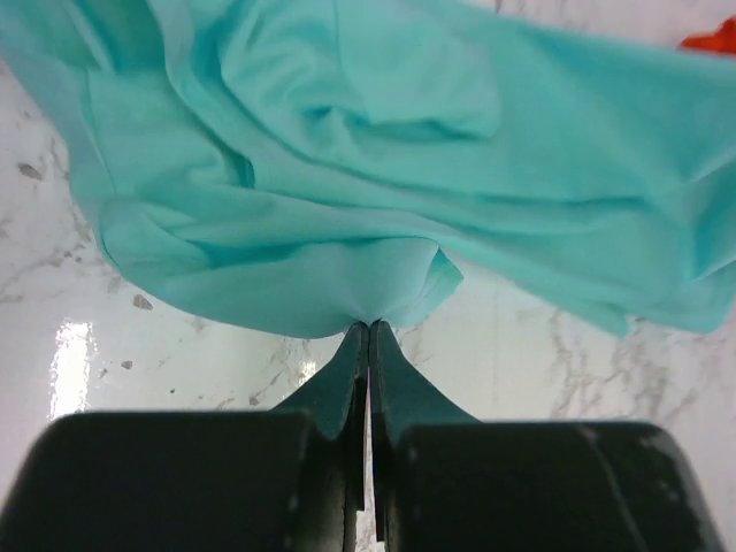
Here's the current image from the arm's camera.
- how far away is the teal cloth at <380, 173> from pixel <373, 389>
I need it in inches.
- 8.8 in
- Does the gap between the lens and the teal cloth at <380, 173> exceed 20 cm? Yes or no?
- yes
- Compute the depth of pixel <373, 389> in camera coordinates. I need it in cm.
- 9.2 cm
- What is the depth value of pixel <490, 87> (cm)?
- 32.0 cm
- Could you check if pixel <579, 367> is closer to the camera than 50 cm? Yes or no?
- yes
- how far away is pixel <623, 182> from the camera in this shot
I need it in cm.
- 35.2 cm
